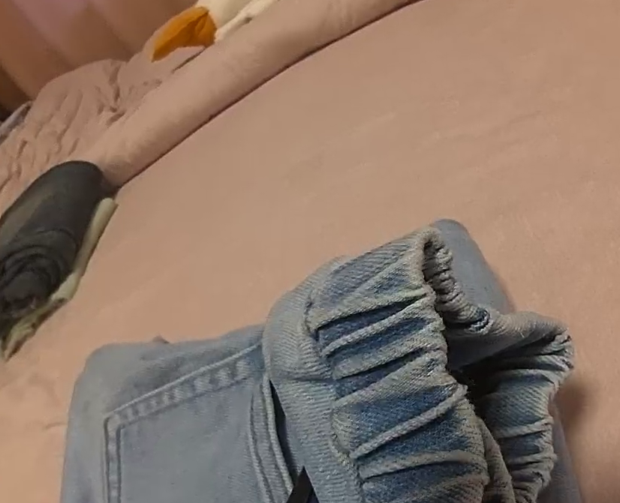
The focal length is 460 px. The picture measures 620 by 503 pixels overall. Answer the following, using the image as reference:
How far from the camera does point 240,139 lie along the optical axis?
44.9 centimetres

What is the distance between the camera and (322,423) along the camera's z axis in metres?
0.087

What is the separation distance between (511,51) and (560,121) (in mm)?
109

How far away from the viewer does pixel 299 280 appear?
232mm

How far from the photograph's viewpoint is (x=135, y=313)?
1.117 ft

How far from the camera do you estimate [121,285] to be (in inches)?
15.82

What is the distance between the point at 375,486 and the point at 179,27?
0.796 m

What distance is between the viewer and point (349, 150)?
29.6 cm

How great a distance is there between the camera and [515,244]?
16.4cm

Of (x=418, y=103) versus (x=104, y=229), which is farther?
(x=104, y=229)

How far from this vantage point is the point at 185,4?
1199 millimetres

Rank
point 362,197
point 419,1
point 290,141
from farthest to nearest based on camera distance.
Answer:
point 419,1, point 290,141, point 362,197

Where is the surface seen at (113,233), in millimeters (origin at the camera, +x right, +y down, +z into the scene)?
(-241, -32, 532)

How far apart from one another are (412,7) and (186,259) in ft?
1.187

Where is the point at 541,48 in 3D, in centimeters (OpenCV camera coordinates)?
(14.1, -14.4, 26.1)

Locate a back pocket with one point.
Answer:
[173, 440]

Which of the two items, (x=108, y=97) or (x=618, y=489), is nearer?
(x=618, y=489)

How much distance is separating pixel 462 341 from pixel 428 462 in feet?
0.093
